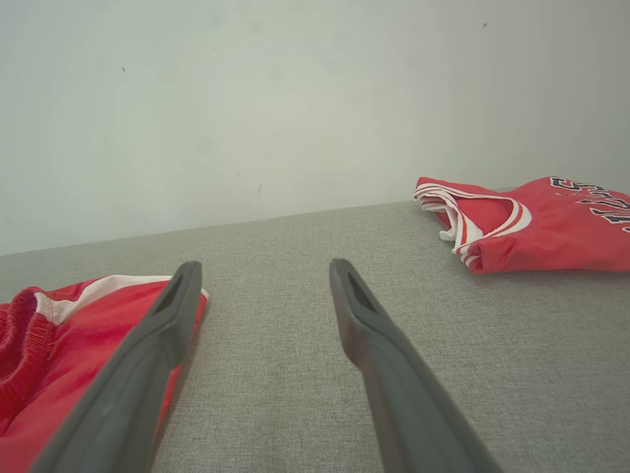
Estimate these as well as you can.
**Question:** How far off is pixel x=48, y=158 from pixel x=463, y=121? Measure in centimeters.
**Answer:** Straight line: 79 centimeters.

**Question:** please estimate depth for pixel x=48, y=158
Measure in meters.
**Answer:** Looks like 0.59 meters.

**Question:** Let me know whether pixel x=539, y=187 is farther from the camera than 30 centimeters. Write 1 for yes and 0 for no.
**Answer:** 1

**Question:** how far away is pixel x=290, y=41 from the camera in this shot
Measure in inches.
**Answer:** 21 inches or so.

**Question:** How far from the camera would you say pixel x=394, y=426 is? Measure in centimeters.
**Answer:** Roughly 6 centimeters.

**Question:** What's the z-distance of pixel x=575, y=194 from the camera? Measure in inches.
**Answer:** 15 inches.

